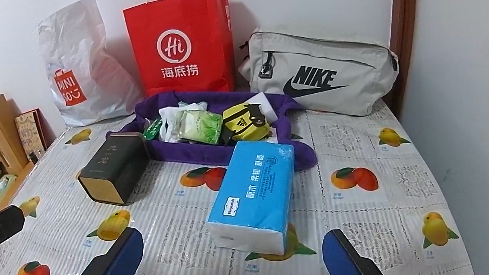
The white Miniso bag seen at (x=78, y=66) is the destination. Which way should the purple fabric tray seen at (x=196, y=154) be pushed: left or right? left
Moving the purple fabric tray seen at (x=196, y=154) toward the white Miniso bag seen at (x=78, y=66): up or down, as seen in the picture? up
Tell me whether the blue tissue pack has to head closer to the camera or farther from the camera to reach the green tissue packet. farther
